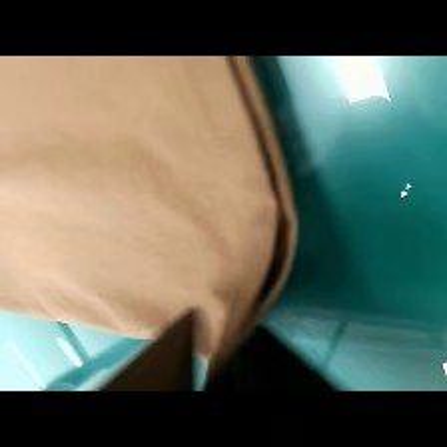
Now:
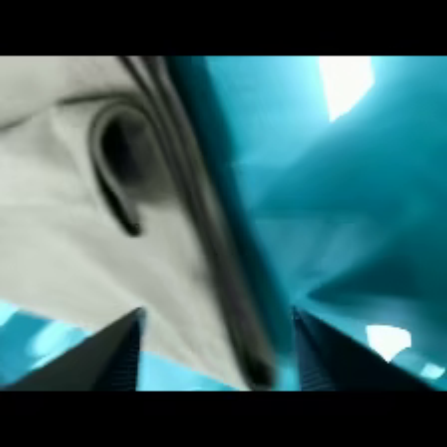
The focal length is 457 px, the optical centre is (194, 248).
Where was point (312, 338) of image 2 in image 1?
on the gripper
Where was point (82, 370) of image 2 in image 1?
on the gripper
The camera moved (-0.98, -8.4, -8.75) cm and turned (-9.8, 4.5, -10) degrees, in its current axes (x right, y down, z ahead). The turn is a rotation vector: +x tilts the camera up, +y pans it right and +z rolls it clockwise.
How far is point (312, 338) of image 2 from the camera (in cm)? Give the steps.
In image 1: it moves with the camera, so can't triangulate
Depth by eye ≈ 14.6 cm
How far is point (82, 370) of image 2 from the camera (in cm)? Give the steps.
In image 1: it moves with the camera, so can't triangulate
Depth by eye ≈ 11.1 cm
